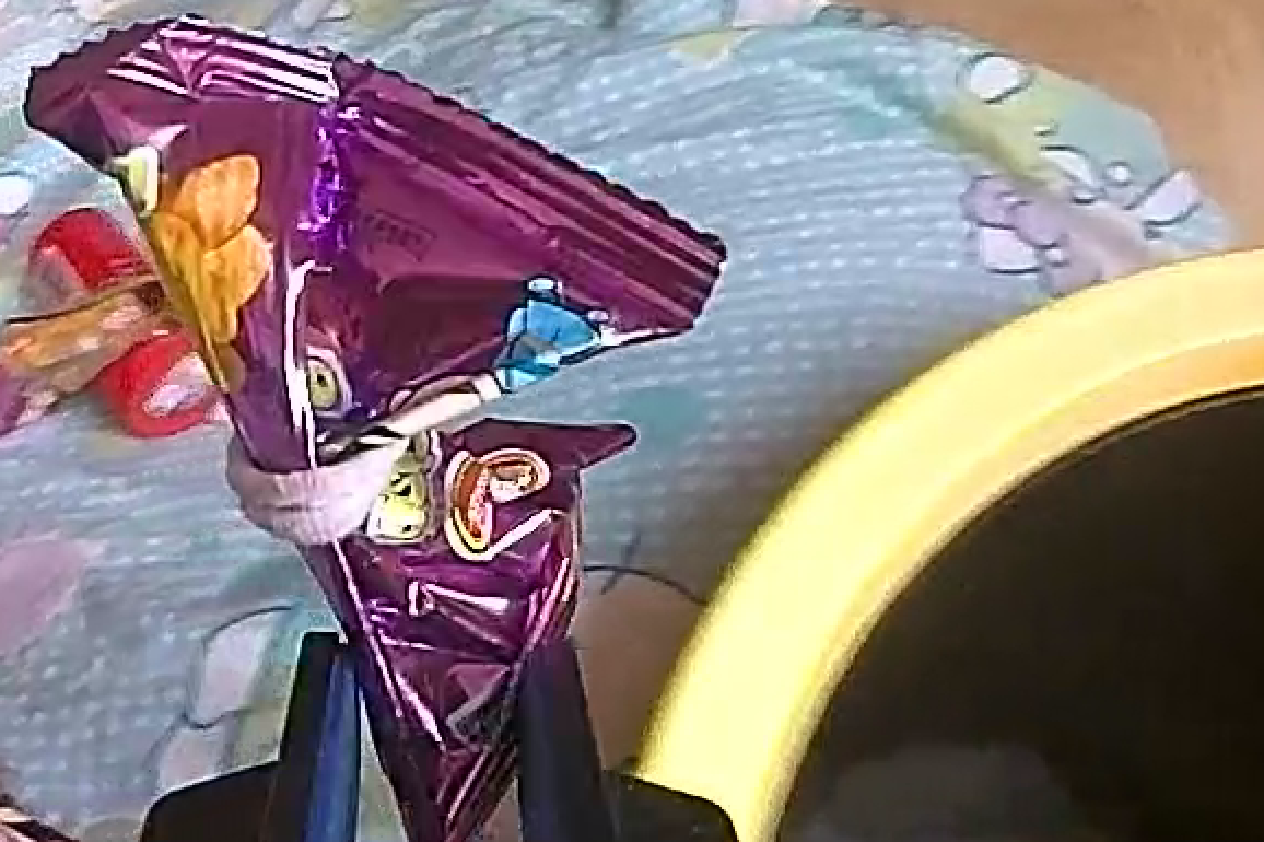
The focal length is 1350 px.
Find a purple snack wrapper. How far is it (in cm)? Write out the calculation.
Pixel: (381, 263)
Edges: (254, 465), (698, 232)
Apparent size = √((698 − 254)² + (465 − 232)²) = 501 px
Actual size ≈ 4.3 cm
Depth = focal length × actual size / apparent size = 1350 × 4.3 / 501 = 11.6 cm
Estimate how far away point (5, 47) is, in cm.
60.1
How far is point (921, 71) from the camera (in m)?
0.359
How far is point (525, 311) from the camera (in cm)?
11.4
